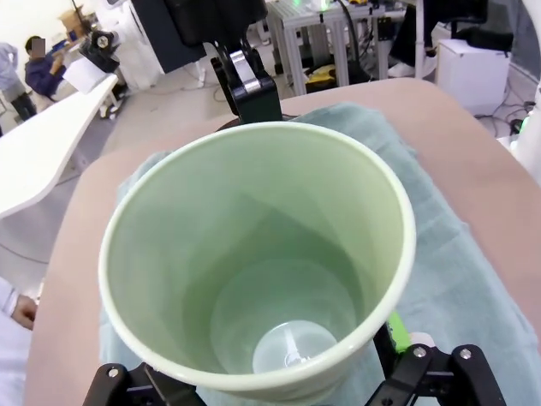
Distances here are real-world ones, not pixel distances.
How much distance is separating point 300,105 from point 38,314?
0.447 m

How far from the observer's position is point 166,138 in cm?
45.7

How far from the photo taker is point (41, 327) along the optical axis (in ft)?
0.839

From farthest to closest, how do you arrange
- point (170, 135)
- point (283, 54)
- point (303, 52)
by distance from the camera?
point (303, 52)
point (283, 54)
point (170, 135)

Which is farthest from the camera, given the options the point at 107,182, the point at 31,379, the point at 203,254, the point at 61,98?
the point at 61,98

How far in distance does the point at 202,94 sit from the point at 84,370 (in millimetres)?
2744

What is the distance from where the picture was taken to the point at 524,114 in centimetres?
165.6

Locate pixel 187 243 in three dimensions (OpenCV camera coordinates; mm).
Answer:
(-35, 17, 129)

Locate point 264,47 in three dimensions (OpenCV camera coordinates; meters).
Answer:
(-0.070, -1.724, 3.164)

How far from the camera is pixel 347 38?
1873 millimetres

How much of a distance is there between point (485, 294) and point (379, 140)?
200 mm

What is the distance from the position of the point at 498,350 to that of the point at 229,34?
0.934ft

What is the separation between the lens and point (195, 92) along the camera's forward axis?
9.010 feet

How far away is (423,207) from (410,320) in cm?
10.3

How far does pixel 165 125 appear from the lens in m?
2.410

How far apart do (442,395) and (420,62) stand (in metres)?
2.223

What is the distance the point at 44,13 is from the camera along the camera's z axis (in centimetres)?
265.6

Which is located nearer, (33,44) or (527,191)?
(527,191)

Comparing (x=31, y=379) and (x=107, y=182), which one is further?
(x=107, y=182)

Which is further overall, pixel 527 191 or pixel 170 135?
pixel 170 135

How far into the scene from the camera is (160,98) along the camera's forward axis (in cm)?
289.1

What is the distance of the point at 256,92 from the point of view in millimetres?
197

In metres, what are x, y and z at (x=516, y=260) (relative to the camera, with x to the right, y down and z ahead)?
(0.220, 0.051, 0.212)
